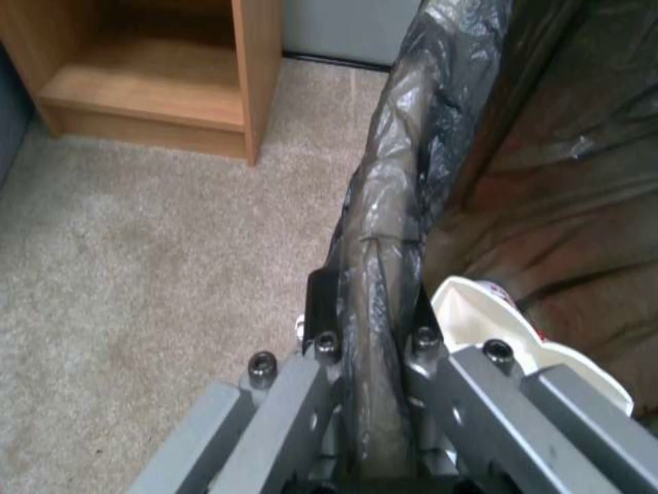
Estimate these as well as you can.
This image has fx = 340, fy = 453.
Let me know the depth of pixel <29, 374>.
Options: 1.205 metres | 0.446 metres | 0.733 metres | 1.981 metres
0.446 metres
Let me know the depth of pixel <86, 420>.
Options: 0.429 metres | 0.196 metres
0.429 metres
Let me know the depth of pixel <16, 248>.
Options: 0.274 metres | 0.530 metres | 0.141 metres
0.530 metres
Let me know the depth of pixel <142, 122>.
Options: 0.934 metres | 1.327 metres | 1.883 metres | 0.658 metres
0.658 metres
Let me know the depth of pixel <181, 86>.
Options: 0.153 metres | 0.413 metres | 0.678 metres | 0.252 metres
0.678 metres
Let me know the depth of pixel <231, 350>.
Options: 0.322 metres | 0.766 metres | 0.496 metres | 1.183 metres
0.496 metres
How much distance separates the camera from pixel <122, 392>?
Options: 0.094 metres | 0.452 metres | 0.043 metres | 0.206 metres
0.452 metres
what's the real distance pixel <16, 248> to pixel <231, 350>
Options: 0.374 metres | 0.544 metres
0.374 metres
